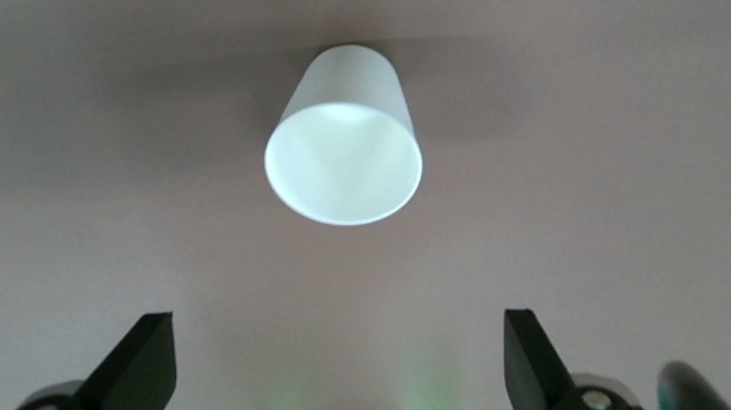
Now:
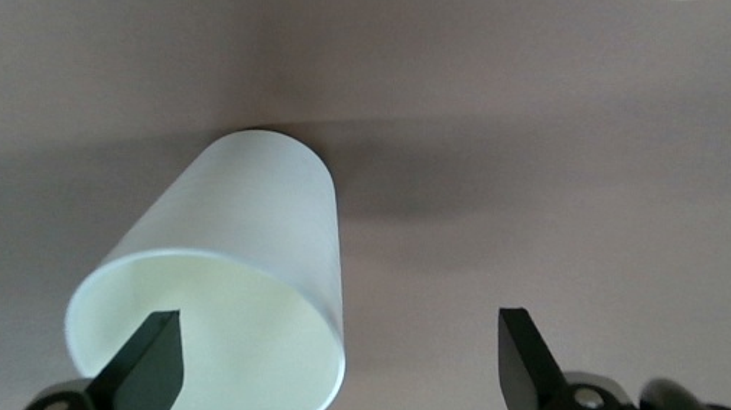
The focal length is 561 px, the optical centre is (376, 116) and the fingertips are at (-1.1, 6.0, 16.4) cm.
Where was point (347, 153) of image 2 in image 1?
[407, 61]
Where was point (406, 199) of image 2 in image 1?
[446, 94]
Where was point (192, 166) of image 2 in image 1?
[311, 68]
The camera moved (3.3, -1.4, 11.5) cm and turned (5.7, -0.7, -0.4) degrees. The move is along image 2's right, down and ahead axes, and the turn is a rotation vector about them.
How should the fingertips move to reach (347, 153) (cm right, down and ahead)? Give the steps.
Match in image 1: (407, 61)
Lens distortion: small
Corrected for the turn = (407, 61) rotated by (-5.7, 0.7, 0.4) degrees = (414, 117)
Disparity in x = 414 - 347 = 67 px
Pixels from centre = 414 - 376 = 38 px
Depth = (focal length · move right - pixels from centre · move ahead) / disparity = (561 · 3.3 - 38 · 11.5) / 67 = (1851.3 - 437) / 67 = 1414.3 / 67 = 21.1 cm
Right of the camera = (x - centre x) · depth / focal length = (347 - 376) · 21.1 / 561 = -1.1 cm
Down from the camera = (y - centre y) · depth / focal length = (153 - 116) · 21.1 / 561 = 1.4 cm
Offset = (right, down, depth) - fingertips = (-1.1, 1.4, 21.1) - (-1.1, 6.0, 16.4) = (0.0, -4.6, 4.7) cm
Is that point where the fingertips would close? no
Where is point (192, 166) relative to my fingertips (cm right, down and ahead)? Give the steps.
Match in image 1: (311, 68)
Lens distortion: small
Corrected for the turn = (311, 68) rotated by (-5.7, 0.7, 0.4) degrees = (318, 124)
Disparity in x = 318 - 192 = 126 px
Pixels from centre = 318 - 376 = -58 px
Depth = (focal length · move right - pixels from centre · move ahead) / disparity = (561 · 3.3 - (-58) · 11.5) / 126 = (1851.3 - (-667)) / 126 = 2518.3 / 126 = 20.0 cm
Right of the camera = (x - centre x) · depth / focal length = (192 - 376) · 20.0 / 561 = -6.6 cm
Down from the camera = (y - centre y) · depth / focal length = (166 - 116) · 20.0 / 561 = 1.8 cm
Offset = (right, down, depth) - fingertips = (-6.6, 1.8, 20.0) - (-1.1, 6.0, 16.4) = (-5.5, -4.2, 3.6) cm
Is that point where the fingertips would close? no
